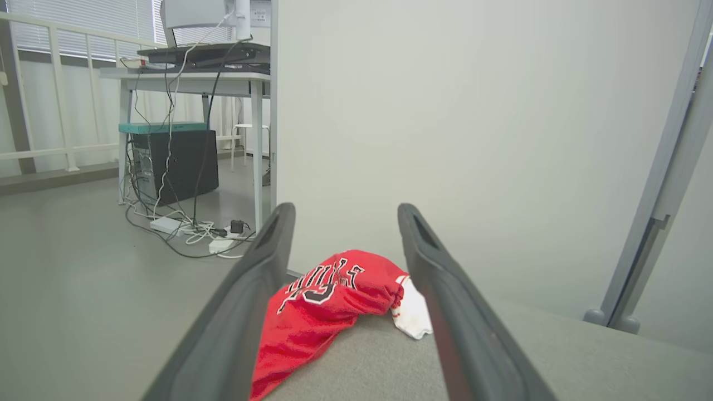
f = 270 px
* **closer to camera (the surface at 555,378 vs the surface at 178,65):** surface at 555,378
* **the surface at 518,134 depth value (cm):** 65
* **line length the surface at 200,23 to the surface at 513,221 (cm):** 127
